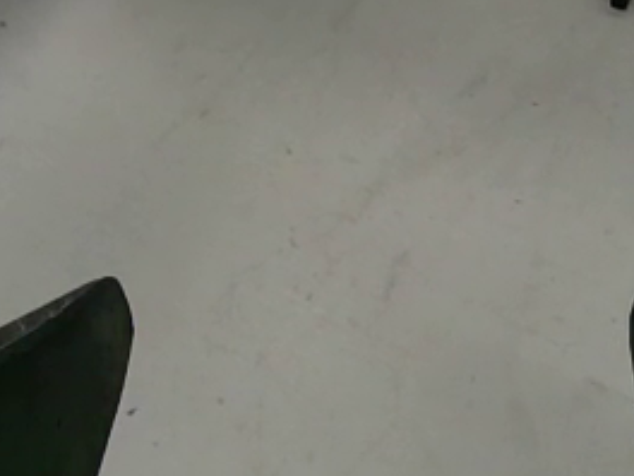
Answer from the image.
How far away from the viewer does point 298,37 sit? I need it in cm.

I'd say 55.4 centimetres.

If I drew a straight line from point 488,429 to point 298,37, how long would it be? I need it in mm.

My estimate is 263 millimetres.

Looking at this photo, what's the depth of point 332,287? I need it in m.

Close to 0.471 metres.

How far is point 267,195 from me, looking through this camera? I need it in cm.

Close to 51.2 centimetres.

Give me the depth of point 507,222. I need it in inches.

Looks like 17.7 inches.

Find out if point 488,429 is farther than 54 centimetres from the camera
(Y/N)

N.

